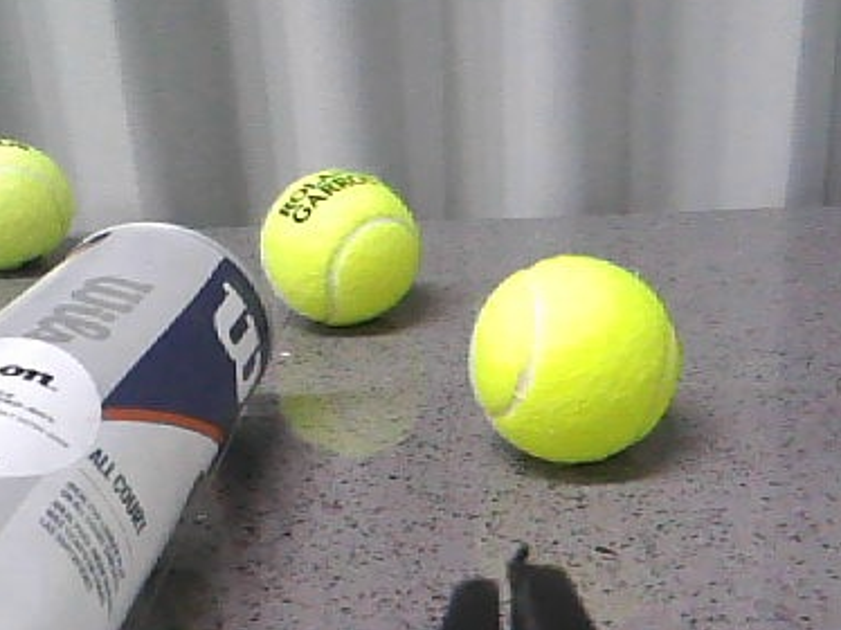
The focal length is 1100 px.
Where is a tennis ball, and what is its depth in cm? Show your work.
Pixel: (576, 356)
Endpoints: (471, 360), (680, 360)
Span in the image = 680 − 471 = 209 px
Real span ≈ 6.5 cm
Distance from the camera = focal length × real span / span in the image = 1100 × 6.5 / 209 = 34.2 cm
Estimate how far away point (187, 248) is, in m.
0.335
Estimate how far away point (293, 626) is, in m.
0.278
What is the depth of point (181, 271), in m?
0.322
